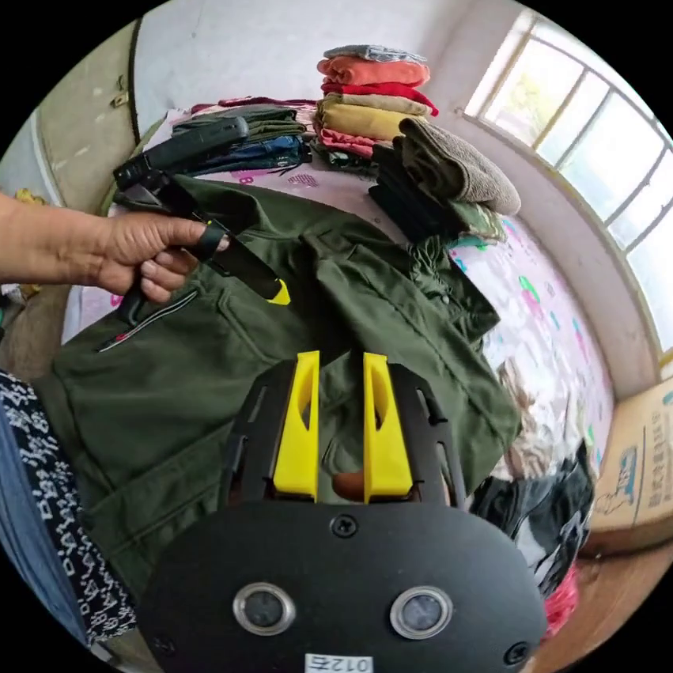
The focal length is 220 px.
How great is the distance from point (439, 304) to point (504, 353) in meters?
0.31

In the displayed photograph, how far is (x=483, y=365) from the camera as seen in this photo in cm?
40.2

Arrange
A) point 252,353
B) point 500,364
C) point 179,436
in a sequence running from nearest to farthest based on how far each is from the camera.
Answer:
point 179,436 → point 252,353 → point 500,364

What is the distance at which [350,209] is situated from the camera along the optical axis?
0.63 metres

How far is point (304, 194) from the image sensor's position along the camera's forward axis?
0.61 metres

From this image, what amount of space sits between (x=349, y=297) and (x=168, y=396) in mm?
332

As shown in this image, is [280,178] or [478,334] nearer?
[478,334]

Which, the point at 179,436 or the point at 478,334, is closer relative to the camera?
the point at 179,436

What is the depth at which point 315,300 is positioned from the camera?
405mm

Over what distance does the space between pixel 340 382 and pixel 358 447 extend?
0.351 ft

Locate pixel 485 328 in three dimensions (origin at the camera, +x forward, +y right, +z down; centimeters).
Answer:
(44.2, 34.2, -2.3)

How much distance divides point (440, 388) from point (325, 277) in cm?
29.3

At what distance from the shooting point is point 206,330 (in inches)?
12.65

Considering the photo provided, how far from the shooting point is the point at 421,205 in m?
0.53

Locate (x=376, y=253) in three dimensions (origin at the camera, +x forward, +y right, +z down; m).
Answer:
(0.491, 0.093, -0.193)

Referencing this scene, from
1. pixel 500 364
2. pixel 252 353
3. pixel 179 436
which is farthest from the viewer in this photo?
pixel 500 364

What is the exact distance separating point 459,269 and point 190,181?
739 millimetres

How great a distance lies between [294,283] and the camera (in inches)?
16.37

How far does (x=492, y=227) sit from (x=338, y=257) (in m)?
0.46

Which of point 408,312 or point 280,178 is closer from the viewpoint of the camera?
point 408,312

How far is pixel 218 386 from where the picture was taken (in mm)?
275

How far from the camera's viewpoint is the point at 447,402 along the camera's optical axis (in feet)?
1.16

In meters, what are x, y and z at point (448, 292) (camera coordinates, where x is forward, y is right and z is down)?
(0.500, 0.275, -0.112)
